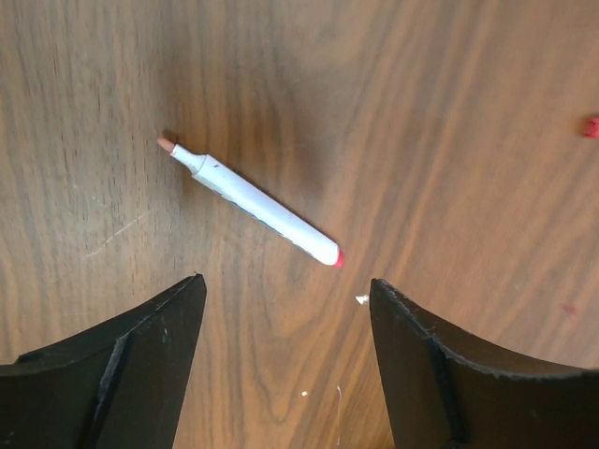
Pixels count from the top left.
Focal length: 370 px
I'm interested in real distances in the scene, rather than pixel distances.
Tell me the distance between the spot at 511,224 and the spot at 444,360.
197 mm
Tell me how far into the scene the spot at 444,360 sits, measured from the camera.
73 mm
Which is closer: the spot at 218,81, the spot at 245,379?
the spot at 218,81
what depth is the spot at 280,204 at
190 mm
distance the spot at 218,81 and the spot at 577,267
284 mm
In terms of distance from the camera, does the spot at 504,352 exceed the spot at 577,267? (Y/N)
N
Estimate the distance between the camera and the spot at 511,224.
236 mm
